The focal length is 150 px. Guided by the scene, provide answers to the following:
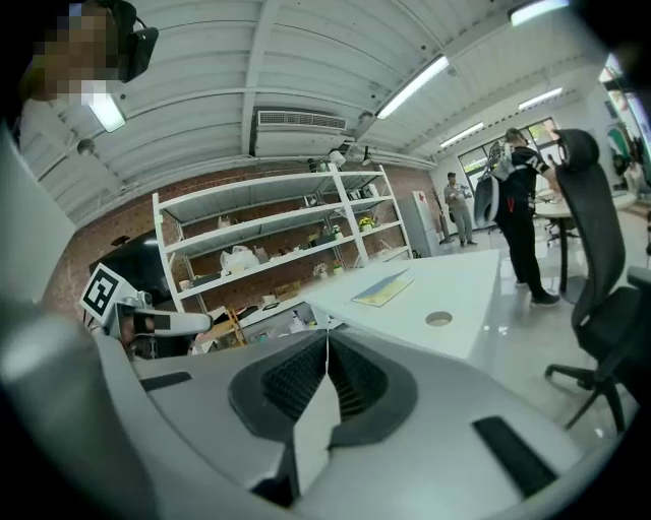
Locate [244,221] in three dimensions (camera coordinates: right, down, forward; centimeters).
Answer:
(-111.5, -45.6, 187.8)

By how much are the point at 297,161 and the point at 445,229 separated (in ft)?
14.331

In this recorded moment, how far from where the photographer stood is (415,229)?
9.531ft

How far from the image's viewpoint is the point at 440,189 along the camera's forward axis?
4.317 meters

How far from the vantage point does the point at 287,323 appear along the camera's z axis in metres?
1.809

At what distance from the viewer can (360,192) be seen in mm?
2193

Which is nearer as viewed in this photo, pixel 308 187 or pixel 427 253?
pixel 308 187

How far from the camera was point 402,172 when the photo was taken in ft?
12.215

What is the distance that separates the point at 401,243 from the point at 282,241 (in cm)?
255.1

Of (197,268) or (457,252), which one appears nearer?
(197,268)

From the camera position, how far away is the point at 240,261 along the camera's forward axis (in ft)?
4.195

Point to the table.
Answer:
(478, 305)

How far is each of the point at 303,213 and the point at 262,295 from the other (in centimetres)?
118.0

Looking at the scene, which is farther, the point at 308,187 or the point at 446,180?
the point at 446,180

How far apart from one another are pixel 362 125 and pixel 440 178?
3818 mm

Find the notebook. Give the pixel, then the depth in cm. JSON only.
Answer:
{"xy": [386, 289], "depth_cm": 55.5}

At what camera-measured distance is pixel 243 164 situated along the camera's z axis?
188.5 centimetres

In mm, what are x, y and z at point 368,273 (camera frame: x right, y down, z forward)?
(245, 107, 907)

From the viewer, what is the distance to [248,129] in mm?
1468
